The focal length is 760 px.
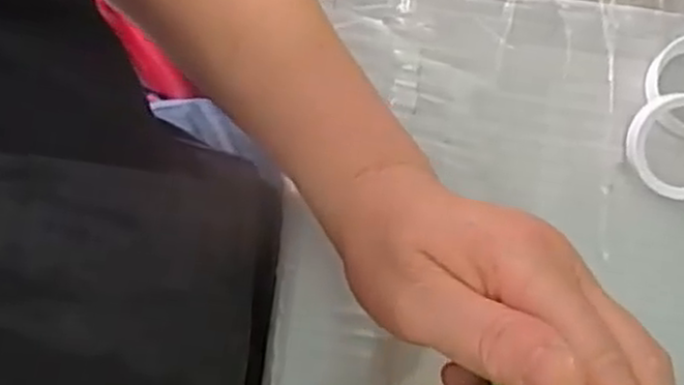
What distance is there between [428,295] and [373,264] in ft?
0.095

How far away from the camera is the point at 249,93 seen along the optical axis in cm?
31.0

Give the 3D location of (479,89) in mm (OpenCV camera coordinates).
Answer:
(71, -53, 384)

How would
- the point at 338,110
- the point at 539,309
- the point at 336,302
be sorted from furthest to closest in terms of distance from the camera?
the point at 336,302
the point at 338,110
the point at 539,309

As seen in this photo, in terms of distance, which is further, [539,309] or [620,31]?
[620,31]

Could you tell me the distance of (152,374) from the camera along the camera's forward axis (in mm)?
244

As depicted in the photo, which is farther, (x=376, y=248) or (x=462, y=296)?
(x=376, y=248)

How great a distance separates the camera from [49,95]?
0.230 metres

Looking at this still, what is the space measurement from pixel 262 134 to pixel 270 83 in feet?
0.072

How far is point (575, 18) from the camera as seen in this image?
39.1cm

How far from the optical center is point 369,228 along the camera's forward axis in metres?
0.263

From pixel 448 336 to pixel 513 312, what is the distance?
0.070 feet

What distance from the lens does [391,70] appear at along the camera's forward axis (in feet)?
1.256

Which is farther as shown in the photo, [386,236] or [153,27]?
[153,27]

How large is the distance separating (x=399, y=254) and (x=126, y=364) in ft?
0.291

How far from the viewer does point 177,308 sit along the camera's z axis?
0.255 m

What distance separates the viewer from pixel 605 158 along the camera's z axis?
37.9cm

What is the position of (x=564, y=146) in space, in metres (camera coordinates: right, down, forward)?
(0.114, -0.024, 0.380)

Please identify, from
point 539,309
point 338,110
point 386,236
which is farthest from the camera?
point 338,110

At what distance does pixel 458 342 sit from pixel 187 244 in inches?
3.80

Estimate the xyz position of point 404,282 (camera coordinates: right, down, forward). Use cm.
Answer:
(2.0, 2.8, 24.1)

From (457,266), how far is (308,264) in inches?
5.52

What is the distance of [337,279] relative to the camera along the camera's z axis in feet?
1.199
